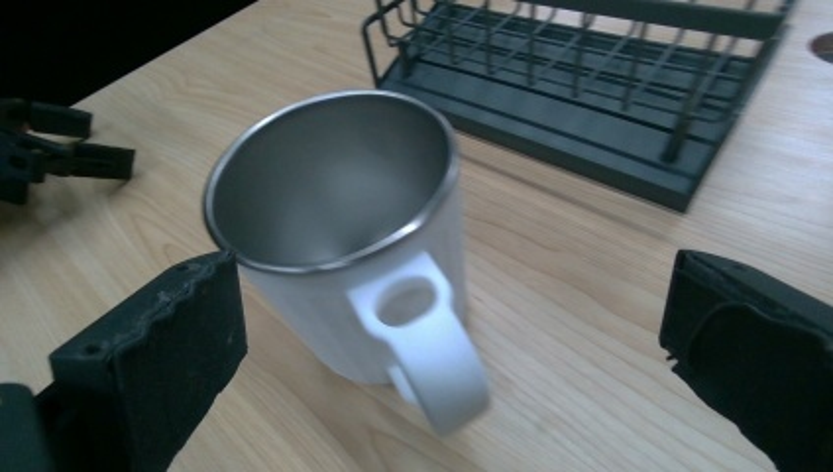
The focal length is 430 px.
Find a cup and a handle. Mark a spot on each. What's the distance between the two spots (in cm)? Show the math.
Cup: pixel (334, 211), depth ≈ 19.4 cm
Handle: pixel (403, 305), depth ≈ 13.0 cm
Difference in the image plane ≈ 4.6 cm
Depth difference = 19.4 − 13.0 = 6.4 cm
Distance = √(difference in the image plane² + depth difference²) = √(4.6² + 6.4²) = 7.9 cm
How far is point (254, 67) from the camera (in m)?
0.408
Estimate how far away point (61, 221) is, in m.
0.308
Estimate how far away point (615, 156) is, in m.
0.241
